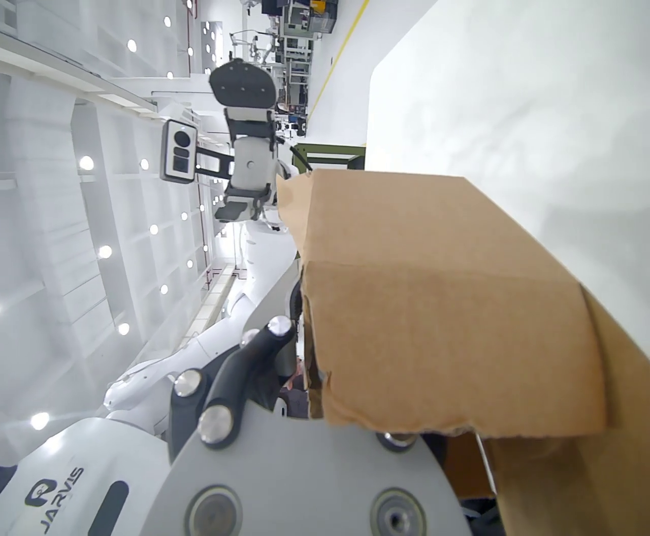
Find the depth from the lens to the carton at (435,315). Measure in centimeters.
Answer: 5.8 cm
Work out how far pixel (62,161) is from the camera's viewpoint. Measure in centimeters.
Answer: 369.9 cm
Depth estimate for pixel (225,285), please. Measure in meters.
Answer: 6.808 m
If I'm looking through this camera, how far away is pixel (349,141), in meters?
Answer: 2.646 m
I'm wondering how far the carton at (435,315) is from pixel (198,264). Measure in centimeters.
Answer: 777.6 cm
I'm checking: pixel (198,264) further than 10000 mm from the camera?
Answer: No
